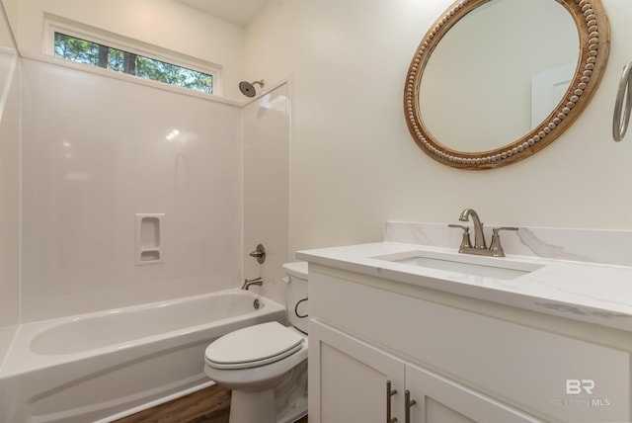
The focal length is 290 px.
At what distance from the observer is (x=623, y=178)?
0.84 meters

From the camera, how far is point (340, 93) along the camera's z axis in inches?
67.1

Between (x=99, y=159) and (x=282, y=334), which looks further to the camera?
(x=99, y=159)

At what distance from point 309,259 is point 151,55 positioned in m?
2.40

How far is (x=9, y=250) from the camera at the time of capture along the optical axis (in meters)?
1.64

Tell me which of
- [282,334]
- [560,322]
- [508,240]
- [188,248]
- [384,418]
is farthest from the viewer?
[188,248]

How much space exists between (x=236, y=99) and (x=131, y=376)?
2.26 meters

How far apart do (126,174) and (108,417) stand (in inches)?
59.5

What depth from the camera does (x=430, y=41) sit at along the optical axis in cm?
125

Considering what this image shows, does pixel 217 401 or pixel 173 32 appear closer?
pixel 217 401

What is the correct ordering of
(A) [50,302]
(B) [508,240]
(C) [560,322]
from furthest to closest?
(A) [50,302], (B) [508,240], (C) [560,322]

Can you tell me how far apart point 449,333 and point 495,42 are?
1.08 meters

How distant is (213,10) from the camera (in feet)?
8.24

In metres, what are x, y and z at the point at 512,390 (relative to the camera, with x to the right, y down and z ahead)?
(0.38, 0.35, 0.56)

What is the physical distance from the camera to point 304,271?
1.58 metres

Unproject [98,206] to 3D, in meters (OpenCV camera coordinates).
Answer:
(-1.53, -0.04, 2.03)

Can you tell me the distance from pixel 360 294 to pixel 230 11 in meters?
2.73

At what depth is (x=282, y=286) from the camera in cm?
216

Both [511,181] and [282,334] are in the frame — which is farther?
[282,334]

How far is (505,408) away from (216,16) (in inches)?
126

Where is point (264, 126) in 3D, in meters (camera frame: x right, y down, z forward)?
(-0.42, -0.70, 2.37)

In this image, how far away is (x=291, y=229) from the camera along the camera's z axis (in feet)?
6.84

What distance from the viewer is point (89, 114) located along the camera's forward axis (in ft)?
6.57
